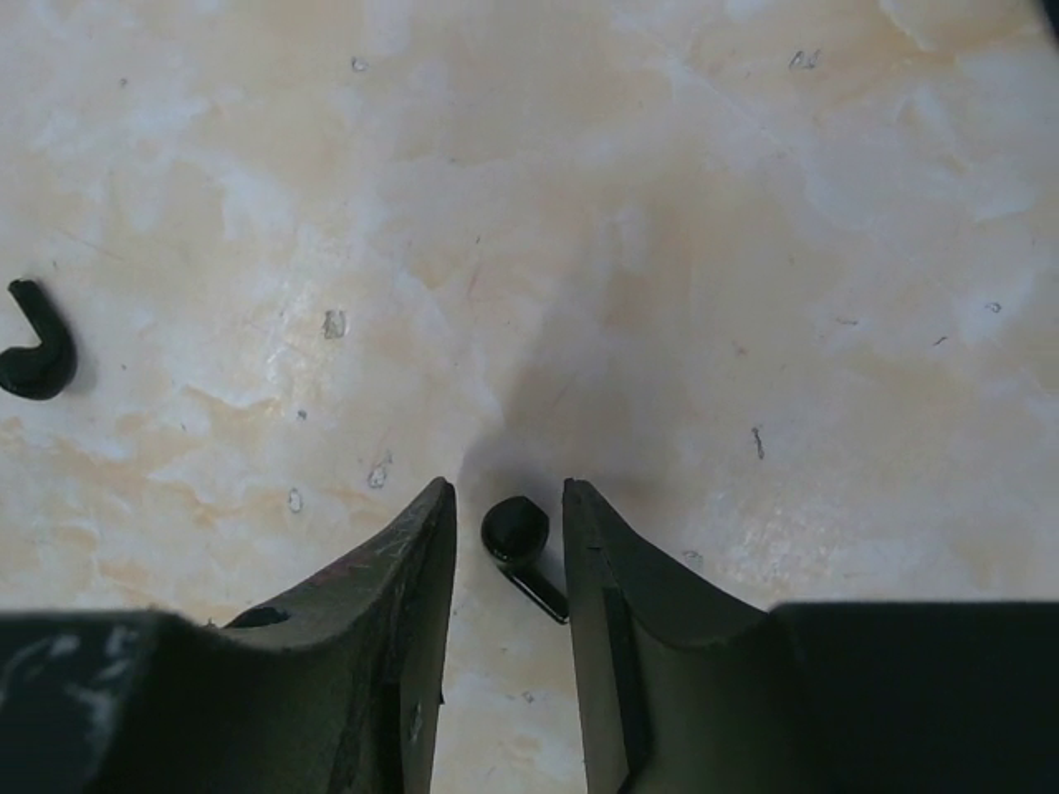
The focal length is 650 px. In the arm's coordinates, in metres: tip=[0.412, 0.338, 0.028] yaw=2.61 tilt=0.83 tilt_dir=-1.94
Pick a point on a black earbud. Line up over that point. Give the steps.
Black earbud: pixel (517, 525)
Where the gripper would land: (519, 483)
Error right in the image ≈ 0.001 m
Error up in the image ≈ -0.009 m
Image right, in the arm's axes = (cos(yaw), sin(yaw)) = (cos(2.61), sin(2.61)) = (-0.862, 0.507)
Image up, in the arm's axes = (-sin(yaw), cos(yaw)) = (-0.507, -0.862)
Move = error right * image right + error up * image up = 0.001 * (-0.862, 0.507) + (-0.009) * (-0.507, -0.862) = (0.004, 0.008) m
Target = tip + move = (0.412, 0.338) + (0.004, 0.008) = (0.416, 0.346) m
Length of the move = sqrt(0.004^2 + 0.008^2) = 0.009 m
Lined up already (within 0.02 m)? 0.009 < 0.02, so yes
